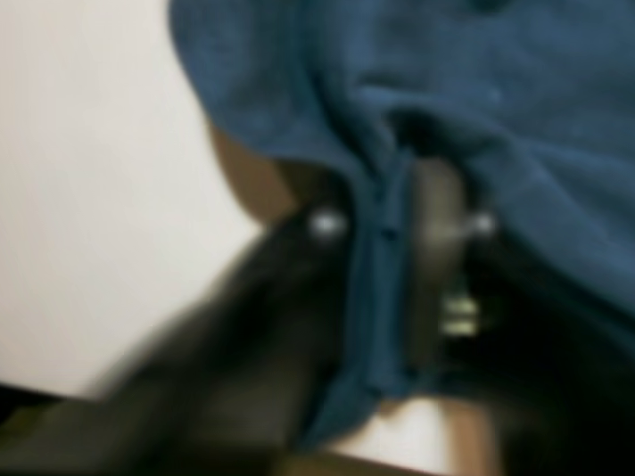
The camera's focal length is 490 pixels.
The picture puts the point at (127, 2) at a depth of eleven centimetres.
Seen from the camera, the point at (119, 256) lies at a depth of twelve centimetres.
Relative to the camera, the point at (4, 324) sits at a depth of thirteen centimetres.
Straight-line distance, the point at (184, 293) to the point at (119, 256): two centimetres.
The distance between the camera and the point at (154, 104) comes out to eleven centimetres.
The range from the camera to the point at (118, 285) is twelve centimetres.
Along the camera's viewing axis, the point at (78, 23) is eleven centimetres out.
